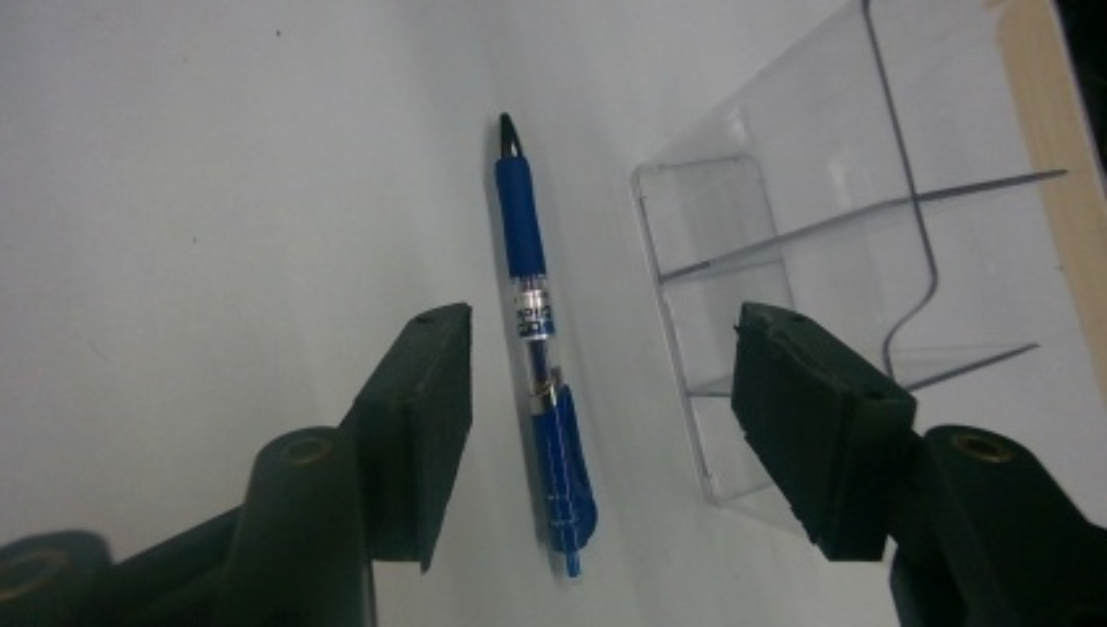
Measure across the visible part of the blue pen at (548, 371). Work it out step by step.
Real span: about 14.3 cm
Endpoints: (509, 118), (579, 564)
Span in the image = sqrt((579 - 509)^2 + (564 - 118)^2) = 451 px
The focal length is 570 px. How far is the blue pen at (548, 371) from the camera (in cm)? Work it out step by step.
Distance from the camera = focal length * real span / span in the image = 570 * 14.3 / 451 = 18.1 cm
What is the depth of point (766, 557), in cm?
20.2
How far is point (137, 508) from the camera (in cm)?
14.4
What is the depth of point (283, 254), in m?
0.16
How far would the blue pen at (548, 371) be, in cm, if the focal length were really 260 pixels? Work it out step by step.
Distance from the camera = focal length * real span / span in the image = 260 * 14.3 / 451 = 8.2 cm
